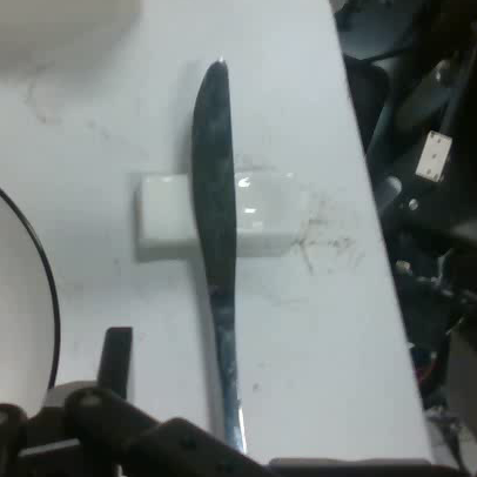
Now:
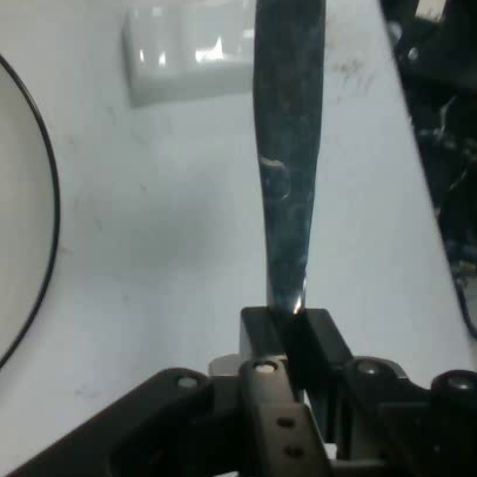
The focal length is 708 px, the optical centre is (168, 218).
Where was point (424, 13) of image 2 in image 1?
[424, 173]
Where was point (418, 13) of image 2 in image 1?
[418, 172]
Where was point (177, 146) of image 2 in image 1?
[175, 301]
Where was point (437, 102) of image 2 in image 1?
[435, 252]
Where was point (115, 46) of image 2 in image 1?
[127, 204]
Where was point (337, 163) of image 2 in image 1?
[324, 332]
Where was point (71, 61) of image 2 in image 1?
[85, 215]
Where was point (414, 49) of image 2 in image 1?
[414, 200]
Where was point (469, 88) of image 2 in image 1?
[467, 241]
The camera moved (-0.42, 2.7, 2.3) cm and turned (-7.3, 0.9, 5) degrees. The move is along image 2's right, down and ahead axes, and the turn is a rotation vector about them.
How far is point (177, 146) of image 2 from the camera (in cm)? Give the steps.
In image 1: (175, 301)
Lens distortion: small
Without the rotation = (175, 301) rotated by (7.3, -0.9, -5) degrees = (167, 210)
Disparity in y = 210 - 146 = 64 px
Pixels from centre = 210 - 218 = -8 px
Depth = (focal length * move down - pixels from centre * move ahead) / disparity = (708 * 2.7 - (-8) * 2.3) / 64 = (1911.6 - (-18.4)) / 64 = 1930 / 64 = 30.2 cm
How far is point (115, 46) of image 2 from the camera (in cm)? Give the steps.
In image 1: (127, 204)
Lens distortion: small
Without the rotation = (127, 204) rotated by (7.3, -0.9, -5) degrees = (110, 117)
Disparity in y = 117 - 46 = 71 px
Pixels from centre = 117 - 218 = -101 px
Depth = (focal length * move down - pixels from centre * move ahead) / disparity = (708 * 2.7 - (-101) * 2.3) / 71 = (1911.6 - (-232.3)) / 71 = 2143.9 / 71 = 30.2 cm
